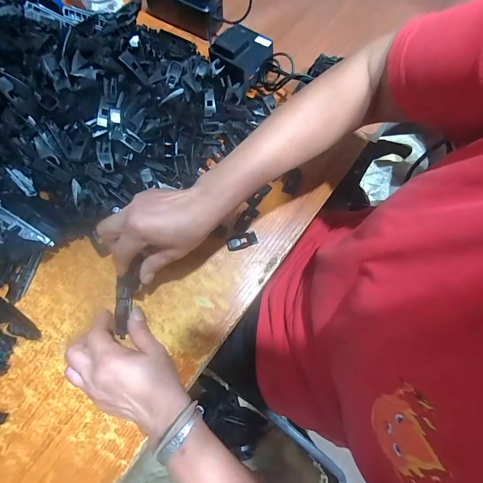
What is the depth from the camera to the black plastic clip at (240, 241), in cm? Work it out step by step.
Edges: (226, 246), (257, 237)
True size parallel to the image plane ≈ 4.4 cm
Size in the image = √((257 − 226)² + (246 − 237)²) = 32 px
Focal length ≈ 280 px
Distance from the camera = focal length × true size / size in the image = 280 × 4.4 / 32 = 38.5 cm
